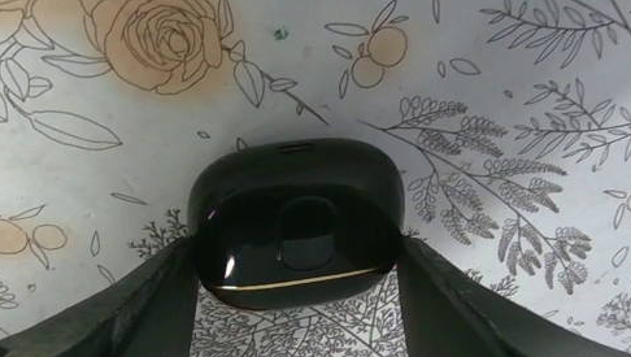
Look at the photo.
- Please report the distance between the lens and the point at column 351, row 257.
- 139 mm, roughly.
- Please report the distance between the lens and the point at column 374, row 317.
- 185 mm, roughly.
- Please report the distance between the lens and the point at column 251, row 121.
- 137 mm, roughly.
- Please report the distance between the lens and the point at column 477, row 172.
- 162 mm, roughly.
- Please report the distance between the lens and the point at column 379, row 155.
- 141 mm, roughly.
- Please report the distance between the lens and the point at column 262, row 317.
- 174 mm, roughly.
